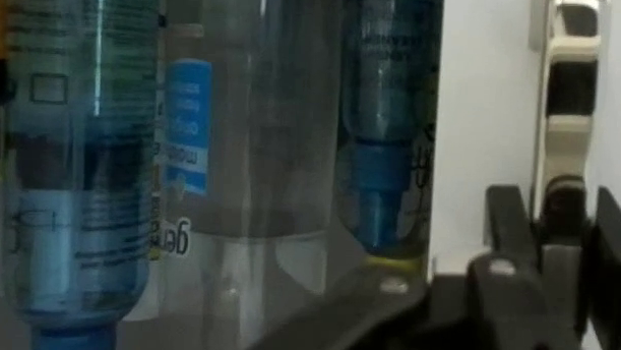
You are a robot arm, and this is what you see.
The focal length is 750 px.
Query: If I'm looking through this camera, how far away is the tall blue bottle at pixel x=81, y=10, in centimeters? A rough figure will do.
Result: The depth is 25 centimeters.
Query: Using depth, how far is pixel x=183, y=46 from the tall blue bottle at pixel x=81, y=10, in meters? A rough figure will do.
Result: The distance is about 0.04 meters.
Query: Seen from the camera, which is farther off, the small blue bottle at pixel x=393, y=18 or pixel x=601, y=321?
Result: The small blue bottle at pixel x=393, y=18 is the farther one.
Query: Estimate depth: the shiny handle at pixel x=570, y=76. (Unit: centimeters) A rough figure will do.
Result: Close to 15 centimeters.
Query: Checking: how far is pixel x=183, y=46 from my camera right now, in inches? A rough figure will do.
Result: Pixel x=183, y=46 sits about 11 inches away.
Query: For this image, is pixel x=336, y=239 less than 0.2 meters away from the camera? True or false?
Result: false
